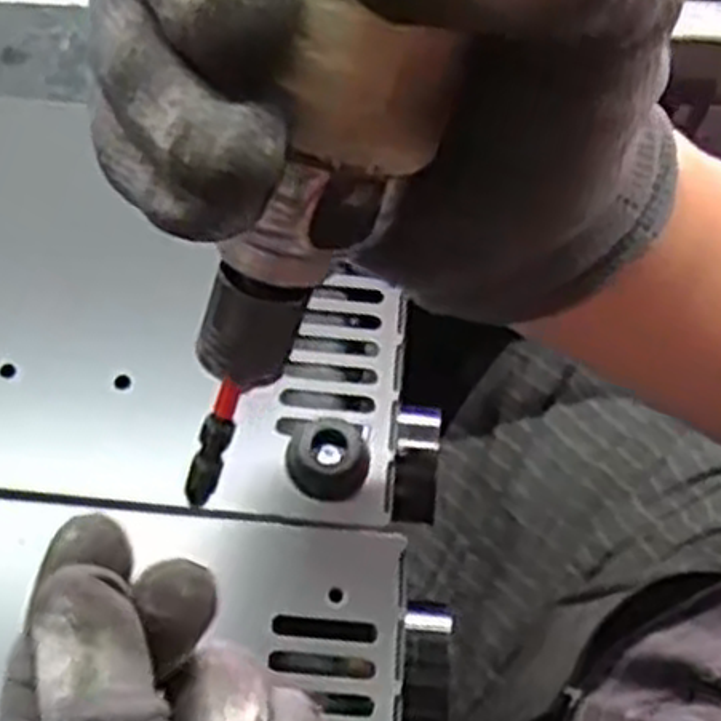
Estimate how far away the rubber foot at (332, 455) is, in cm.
34.7
